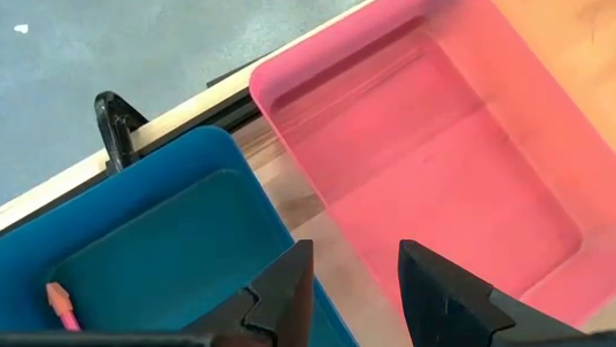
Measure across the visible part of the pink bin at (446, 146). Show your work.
Real size: about 25.8 cm
Edges: (338, 21), (580, 323)
Apparent size = sqrt((580 - 338)^2 + (323 - 21)^2) = 387 px
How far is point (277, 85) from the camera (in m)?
0.28
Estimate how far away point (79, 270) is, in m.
0.28
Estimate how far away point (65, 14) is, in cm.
128.7
